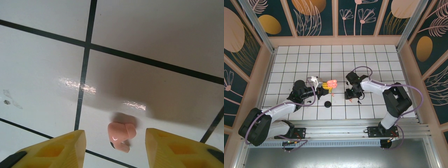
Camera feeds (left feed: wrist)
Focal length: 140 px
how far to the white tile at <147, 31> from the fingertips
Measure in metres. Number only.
0.07
